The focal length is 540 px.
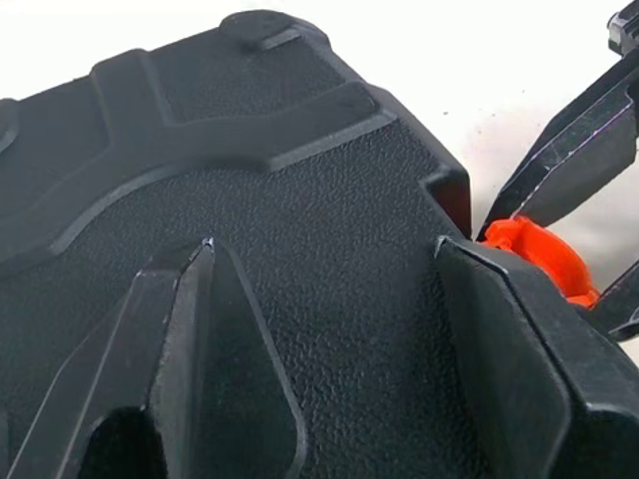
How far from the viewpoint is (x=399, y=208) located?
114 millimetres

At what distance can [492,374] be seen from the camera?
0.081 meters

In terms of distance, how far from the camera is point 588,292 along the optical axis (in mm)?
118

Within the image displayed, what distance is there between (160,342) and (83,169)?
0.082 m

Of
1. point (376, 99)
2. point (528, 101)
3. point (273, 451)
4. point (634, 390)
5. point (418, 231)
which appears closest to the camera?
point (634, 390)

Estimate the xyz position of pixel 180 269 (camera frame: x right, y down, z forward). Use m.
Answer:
(-0.023, 0.005, 0.087)

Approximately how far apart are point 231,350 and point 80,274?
1.67 inches

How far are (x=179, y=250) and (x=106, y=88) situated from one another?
83 millimetres

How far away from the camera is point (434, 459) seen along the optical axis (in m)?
0.084

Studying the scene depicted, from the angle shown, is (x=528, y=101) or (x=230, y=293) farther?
(x=528, y=101)

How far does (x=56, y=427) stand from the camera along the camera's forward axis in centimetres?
5.8

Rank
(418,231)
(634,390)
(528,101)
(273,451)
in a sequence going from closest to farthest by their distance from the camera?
(634,390), (273,451), (418,231), (528,101)

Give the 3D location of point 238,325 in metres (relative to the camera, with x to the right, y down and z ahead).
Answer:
(-0.015, 0.016, 0.100)

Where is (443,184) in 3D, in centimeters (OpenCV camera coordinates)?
(2.7, -1.2, 11.9)

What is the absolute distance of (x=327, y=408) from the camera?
0.090 meters

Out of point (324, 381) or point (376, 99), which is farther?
point (376, 99)

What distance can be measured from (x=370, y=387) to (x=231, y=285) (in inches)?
1.35

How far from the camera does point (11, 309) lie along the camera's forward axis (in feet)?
0.365

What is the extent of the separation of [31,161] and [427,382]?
0.120m

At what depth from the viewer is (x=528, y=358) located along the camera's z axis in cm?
6.9

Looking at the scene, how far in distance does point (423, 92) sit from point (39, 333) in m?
0.158

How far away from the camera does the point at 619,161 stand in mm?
141

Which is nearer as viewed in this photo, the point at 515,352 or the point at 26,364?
the point at 515,352
